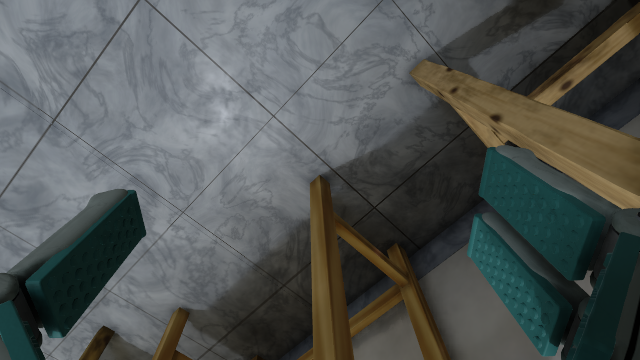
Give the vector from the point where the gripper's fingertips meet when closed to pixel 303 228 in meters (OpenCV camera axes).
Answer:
(-0.047, 0.138, 0.963)

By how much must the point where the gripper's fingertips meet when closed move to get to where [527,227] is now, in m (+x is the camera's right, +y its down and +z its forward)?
(0.062, 0.004, -0.028)

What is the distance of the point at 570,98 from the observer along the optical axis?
37.56 inches

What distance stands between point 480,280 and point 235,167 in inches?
27.80

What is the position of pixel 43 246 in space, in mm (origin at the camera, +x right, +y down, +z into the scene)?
(-72, 17, 93)

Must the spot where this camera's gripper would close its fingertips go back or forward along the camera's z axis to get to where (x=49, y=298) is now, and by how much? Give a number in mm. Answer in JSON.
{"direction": "back", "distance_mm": 46}

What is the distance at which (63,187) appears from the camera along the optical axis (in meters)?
1.008

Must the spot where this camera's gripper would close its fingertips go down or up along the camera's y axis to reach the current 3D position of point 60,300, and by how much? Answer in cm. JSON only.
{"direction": "down", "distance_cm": 1.9}

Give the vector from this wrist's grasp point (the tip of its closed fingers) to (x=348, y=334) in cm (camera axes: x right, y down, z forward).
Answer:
(4.6, 22.0, 40.5)

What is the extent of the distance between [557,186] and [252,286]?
46.22 inches

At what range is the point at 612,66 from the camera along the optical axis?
0.923 metres

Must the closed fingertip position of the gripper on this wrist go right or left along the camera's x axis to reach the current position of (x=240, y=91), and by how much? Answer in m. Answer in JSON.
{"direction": "left", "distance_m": 0.200}

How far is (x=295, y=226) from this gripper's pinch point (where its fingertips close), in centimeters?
97.0

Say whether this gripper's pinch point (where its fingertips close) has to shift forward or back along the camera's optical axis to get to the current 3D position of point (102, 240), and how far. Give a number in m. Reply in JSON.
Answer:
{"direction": "back", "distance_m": 0.026}

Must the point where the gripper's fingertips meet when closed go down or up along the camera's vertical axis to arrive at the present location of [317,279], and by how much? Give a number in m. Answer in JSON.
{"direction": "down", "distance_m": 0.167}

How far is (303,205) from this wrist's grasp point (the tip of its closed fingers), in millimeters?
933

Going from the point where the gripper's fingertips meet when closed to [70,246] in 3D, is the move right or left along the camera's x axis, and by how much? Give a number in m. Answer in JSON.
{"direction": "left", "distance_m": 0.062}

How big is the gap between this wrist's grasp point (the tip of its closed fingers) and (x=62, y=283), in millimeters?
75

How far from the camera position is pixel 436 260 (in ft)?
3.453

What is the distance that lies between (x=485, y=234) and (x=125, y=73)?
0.977 meters
